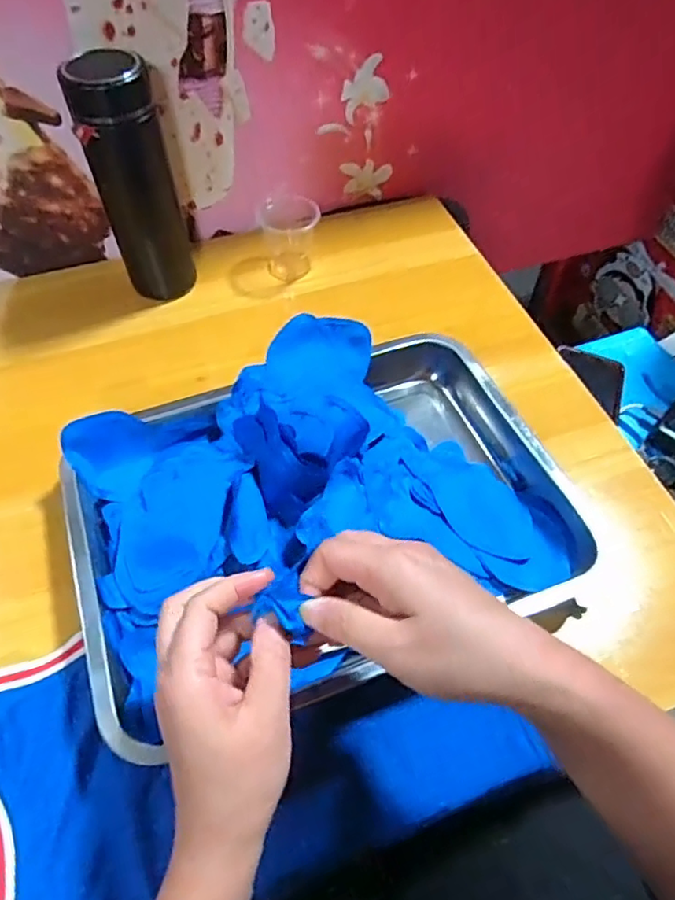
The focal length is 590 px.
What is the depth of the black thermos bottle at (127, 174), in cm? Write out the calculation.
Opposite edges: (97, 48), (172, 301)
Actual size ≈ 25.2 cm
Size in pixels = √((172 - 97)² + (301 - 48)²) = 264 px
Distance = focal length · actual size / size in pixels = 590 · 25.2 / 264 = 56.3 cm
